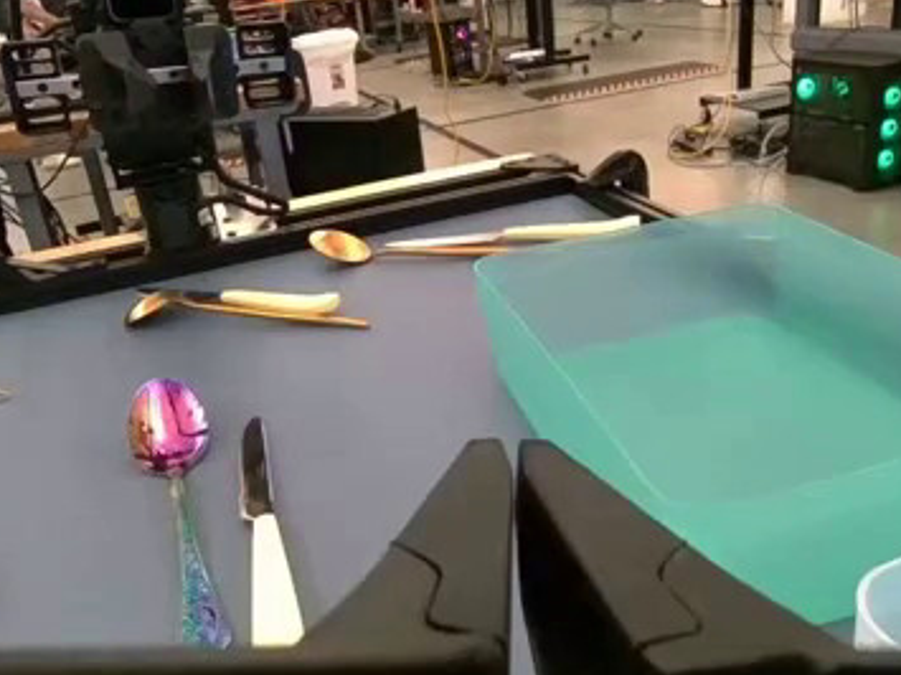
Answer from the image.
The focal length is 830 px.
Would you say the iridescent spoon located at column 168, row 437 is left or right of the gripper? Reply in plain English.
Left, judging by the image.
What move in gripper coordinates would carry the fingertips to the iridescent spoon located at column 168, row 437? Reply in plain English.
Move 14.4 cm left, 13.9 cm down and 28.8 cm forward.
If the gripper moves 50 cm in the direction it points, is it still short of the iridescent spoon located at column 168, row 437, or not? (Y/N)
N
